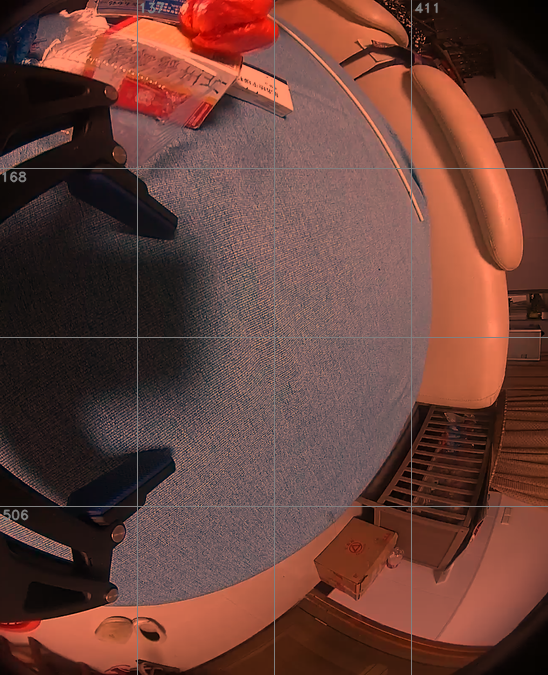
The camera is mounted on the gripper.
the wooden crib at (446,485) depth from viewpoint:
1108 millimeters.
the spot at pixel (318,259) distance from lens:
182 millimeters.
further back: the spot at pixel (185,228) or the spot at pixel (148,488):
The spot at pixel (185,228).
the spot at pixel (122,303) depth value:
103 millimeters.
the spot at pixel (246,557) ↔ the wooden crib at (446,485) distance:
1757 millimeters.
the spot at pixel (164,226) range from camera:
97 millimeters.
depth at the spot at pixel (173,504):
113 millimeters.
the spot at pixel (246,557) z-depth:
141 millimeters.
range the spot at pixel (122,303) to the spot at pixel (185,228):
49 millimeters.
